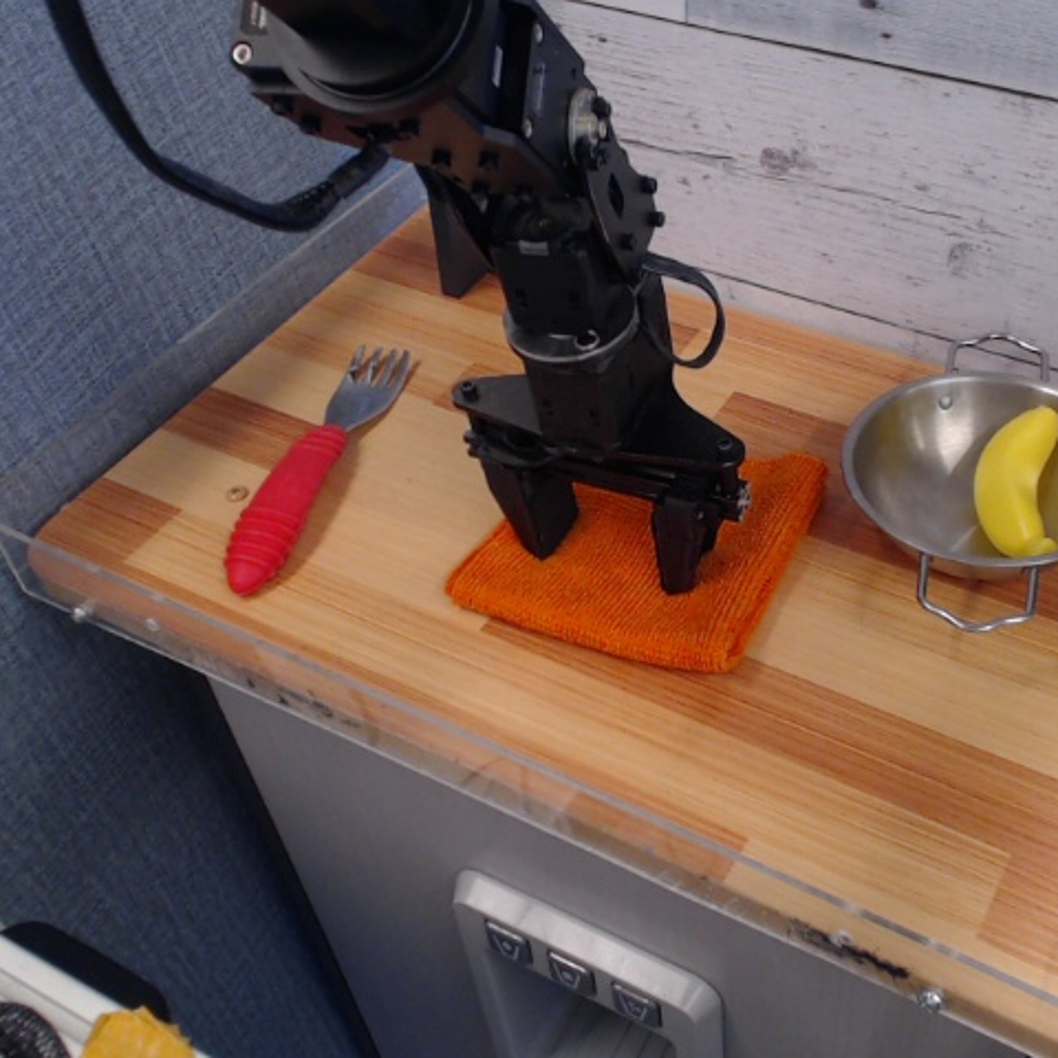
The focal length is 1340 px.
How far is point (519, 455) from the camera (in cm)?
45.0
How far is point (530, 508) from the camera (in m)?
0.459
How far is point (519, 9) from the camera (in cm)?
30.6
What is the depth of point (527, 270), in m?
0.375
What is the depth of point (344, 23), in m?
0.250
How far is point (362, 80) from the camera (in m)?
0.266
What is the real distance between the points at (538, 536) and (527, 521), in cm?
0.9
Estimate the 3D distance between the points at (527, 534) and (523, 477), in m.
0.029
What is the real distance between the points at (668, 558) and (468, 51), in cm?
20.7
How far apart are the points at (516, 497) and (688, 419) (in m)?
0.070
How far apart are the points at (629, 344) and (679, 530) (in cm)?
6.1
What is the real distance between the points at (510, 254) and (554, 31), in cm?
7.1
